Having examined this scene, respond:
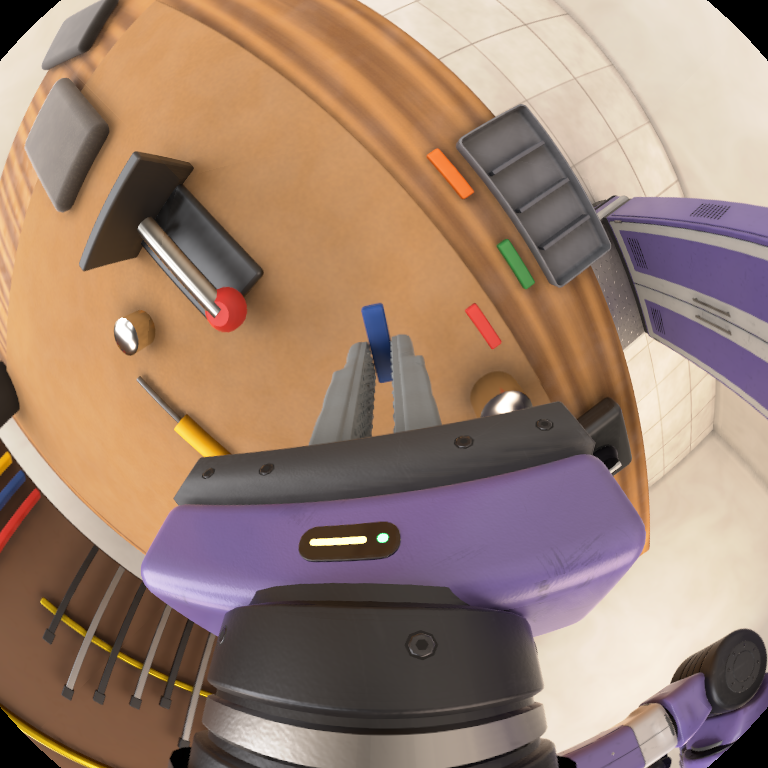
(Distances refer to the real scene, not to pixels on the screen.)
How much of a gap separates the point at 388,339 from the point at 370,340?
0.01 metres

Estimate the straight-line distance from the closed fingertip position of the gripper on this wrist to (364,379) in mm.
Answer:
47

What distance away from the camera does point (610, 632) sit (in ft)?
3.46

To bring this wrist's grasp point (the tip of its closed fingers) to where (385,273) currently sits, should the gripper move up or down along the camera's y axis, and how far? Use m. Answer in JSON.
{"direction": "up", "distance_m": 0.079}

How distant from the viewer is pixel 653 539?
1287 mm

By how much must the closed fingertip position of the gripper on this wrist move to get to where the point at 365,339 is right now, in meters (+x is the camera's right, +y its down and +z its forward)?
(-0.017, -0.024, 0.093)

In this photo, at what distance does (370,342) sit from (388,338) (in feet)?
0.04

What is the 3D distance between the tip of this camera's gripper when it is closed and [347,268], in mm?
109

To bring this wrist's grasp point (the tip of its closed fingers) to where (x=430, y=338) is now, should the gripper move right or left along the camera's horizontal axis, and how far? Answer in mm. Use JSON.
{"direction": "right", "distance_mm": 44}

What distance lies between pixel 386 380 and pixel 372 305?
1.90 inches

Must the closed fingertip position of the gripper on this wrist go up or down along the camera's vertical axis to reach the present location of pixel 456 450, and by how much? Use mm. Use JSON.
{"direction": "down", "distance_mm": 32}

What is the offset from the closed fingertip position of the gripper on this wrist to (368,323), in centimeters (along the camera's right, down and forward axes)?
(-0.9, -1.8, -1.3)

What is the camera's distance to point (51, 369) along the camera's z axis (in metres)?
0.30

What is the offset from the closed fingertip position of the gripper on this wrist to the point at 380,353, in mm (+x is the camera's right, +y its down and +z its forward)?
(-2, -2, -3)

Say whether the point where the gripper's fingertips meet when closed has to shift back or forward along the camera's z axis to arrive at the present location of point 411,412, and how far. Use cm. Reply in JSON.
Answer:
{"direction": "back", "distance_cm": 8.3}

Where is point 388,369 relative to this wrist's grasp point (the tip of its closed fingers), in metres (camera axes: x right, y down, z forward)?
(0.003, 0.008, 0.002)

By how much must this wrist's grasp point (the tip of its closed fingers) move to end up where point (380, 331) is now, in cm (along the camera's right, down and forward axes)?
(-0.2, -1.4, -1.0)

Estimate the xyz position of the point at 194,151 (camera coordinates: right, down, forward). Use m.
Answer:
(-0.180, -0.221, 0.186)

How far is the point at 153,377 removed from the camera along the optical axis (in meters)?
0.30

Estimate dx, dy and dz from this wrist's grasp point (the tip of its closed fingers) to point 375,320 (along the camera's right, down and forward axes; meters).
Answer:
(-0.004, -0.020, -0.013)
